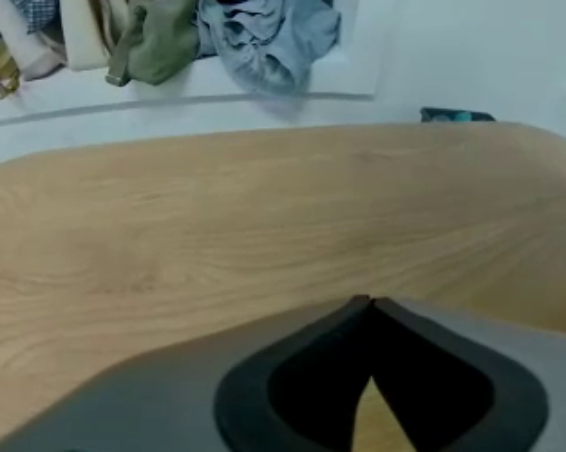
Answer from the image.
depth reading for the spot at pixel x=375, y=134: 29 centimetres
the spot at pixel x=442, y=179 depth: 23 centimetres
3D dist the spot at pixel x=404, y=91 to the spot at pixel x=154, y=346: 81 centimetres
the spot at pixel x=290, y=103 vs the spot at pixel x=154, y=346 farther: the spot at pixel x=290, y=103
the spot at pixel x=404, y=91 depth value: 68 centimetres
